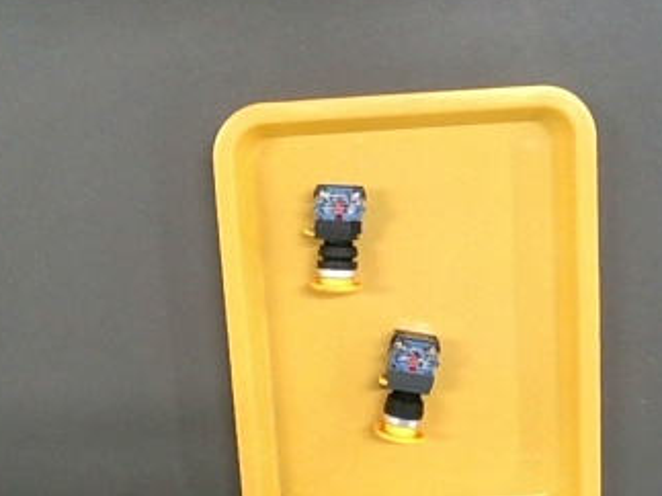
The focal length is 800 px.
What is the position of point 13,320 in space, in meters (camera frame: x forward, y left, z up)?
(0.613, 0.248, -0.057)

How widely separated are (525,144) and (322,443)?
0.272 metres

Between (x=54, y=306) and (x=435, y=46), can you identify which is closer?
(x=435, y=46)

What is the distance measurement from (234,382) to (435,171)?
0.698 feet

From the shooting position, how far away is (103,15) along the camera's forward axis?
581 mm

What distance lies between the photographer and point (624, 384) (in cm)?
59.7

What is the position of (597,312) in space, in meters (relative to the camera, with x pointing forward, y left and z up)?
(0.566, -0.190, -0.046)

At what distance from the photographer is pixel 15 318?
0.613m

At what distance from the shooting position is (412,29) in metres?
0.572

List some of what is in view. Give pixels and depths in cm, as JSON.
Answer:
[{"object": "yellow tray", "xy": [519, 249], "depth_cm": 58.5}, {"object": "yellow buttons", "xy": [339, 232], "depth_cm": 55.7}]

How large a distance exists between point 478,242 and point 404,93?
0.122 m

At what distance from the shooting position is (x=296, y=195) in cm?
58.8

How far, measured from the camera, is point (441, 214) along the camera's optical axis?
1.918 feet

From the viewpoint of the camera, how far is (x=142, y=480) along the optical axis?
0.624 metres

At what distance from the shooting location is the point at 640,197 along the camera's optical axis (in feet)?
1.900

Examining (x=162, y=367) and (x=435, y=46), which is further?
(x=162, y=367)

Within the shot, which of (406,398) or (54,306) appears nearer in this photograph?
(406,398)

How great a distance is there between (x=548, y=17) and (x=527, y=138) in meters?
0.086
